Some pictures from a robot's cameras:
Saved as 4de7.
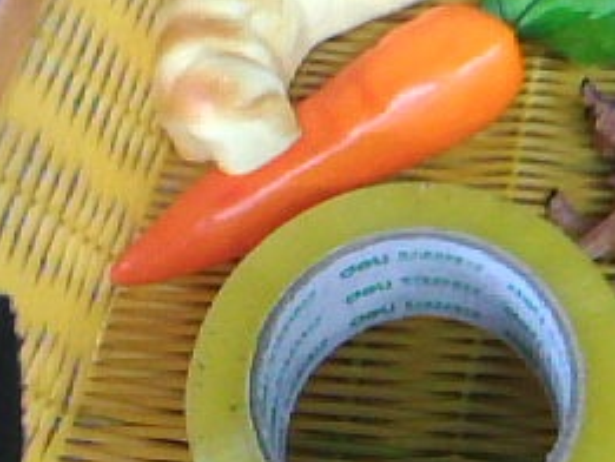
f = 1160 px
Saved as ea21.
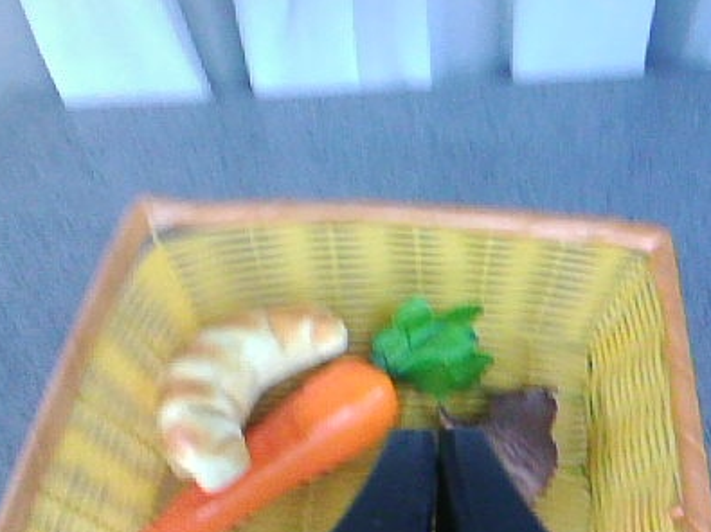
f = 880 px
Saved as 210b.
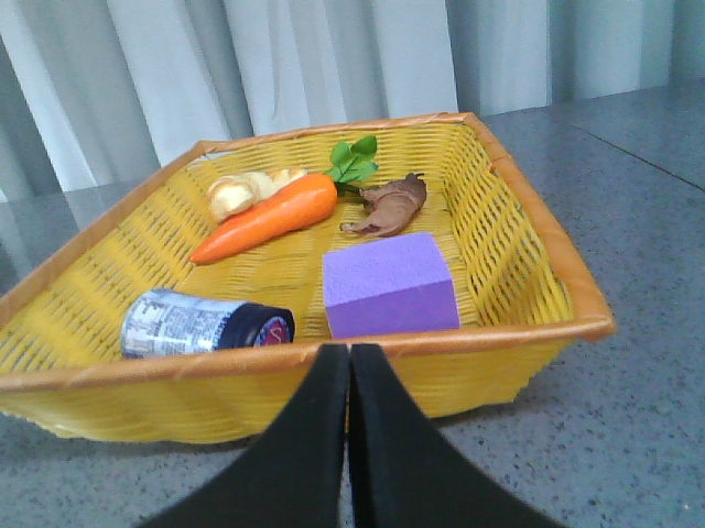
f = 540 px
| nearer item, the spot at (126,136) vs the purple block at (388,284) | The purple block at (388,284). |
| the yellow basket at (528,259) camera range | 28.5 cm. |
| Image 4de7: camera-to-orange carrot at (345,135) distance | 34.9 cm. |
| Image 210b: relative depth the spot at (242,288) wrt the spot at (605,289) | 5.7 cm. |
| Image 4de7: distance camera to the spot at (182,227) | 35.1 cm. |
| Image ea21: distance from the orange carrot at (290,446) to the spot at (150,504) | 7.5 cm. |
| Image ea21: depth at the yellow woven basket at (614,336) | 45.5 cm. |
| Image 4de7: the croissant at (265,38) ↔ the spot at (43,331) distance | 10.4 cm. |
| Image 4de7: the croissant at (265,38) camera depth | 35.1 cm. |
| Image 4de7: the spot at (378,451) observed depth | 33.4 cm. |
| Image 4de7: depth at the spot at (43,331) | 33.8 cm. |
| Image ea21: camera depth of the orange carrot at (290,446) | 41.9 cm. |
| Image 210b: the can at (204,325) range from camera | 27.6 cm. |
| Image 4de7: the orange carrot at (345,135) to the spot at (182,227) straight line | 5.5 cm. |
